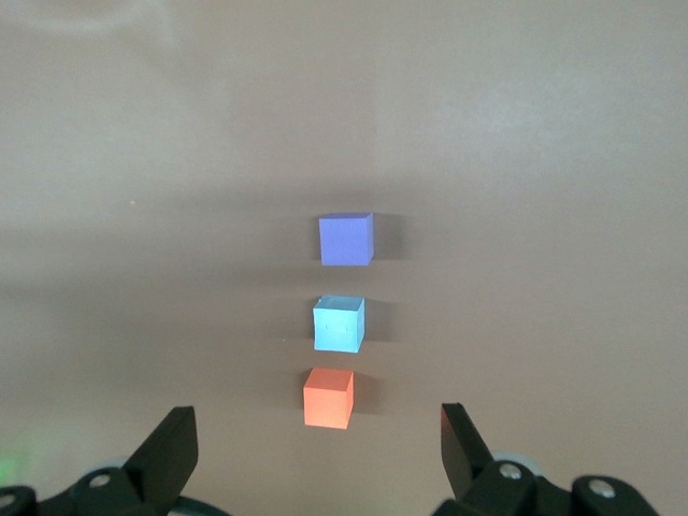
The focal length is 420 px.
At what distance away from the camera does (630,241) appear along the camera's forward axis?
515 mm

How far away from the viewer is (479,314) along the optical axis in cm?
57.5

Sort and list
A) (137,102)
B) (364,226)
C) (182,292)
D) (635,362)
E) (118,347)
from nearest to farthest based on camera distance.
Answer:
1. (364,226)
2. (635,362)
3. (137,102)
4. (182,292)
5. (118,347)

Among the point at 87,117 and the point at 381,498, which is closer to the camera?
the point at 87,117

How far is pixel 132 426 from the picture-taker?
29.46 inches

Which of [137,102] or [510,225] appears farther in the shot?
[137,102]

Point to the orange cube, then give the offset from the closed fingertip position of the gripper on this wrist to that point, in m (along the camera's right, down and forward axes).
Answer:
[329,397], offset (-0.014, 0.135, 0.424)

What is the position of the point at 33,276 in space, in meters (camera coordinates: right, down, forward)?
(-0.540, 0.030, 0.710)

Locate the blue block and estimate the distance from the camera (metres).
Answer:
[338,323], 0.549 metres

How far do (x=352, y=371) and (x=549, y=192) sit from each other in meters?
0.373

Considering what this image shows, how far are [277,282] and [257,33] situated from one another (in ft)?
1.115

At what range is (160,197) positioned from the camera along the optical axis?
0.625 m

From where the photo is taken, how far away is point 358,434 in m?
0.660

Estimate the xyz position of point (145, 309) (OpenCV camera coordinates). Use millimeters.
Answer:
(-330, 81, 680)

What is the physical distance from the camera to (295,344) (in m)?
0.643

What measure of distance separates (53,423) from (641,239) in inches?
40.32

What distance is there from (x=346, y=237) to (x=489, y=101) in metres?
0.241

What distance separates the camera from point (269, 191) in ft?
1.936

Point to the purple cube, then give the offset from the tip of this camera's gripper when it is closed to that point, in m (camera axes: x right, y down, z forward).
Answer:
(346, 238), offset (0.011, -0.087, 0.358)

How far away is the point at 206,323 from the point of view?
66.4 centimetres
